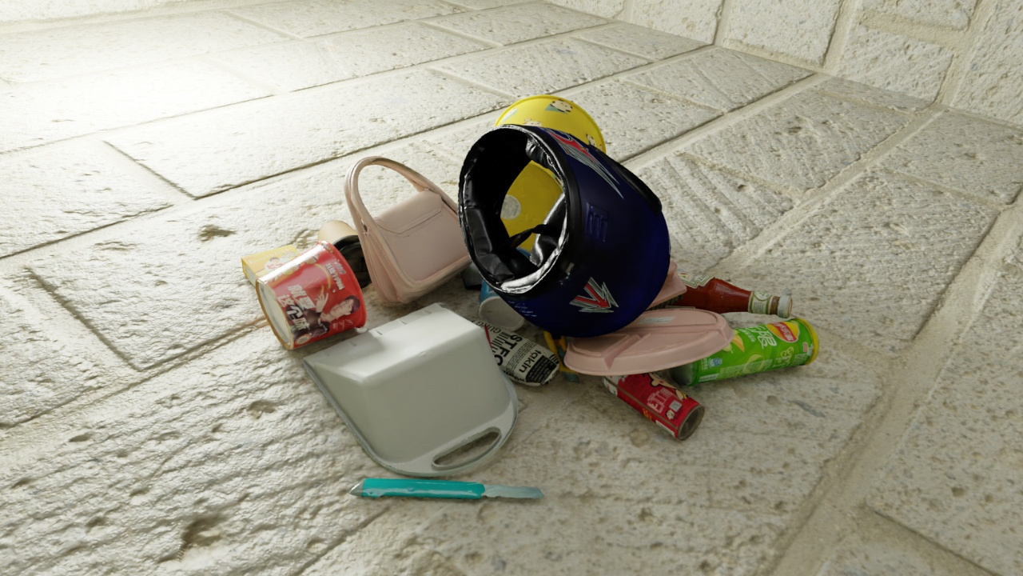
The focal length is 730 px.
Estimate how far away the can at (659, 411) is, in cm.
96.6
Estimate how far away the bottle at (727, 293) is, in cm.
114.5
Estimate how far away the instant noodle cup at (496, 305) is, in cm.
111.9
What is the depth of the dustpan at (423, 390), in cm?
94.7
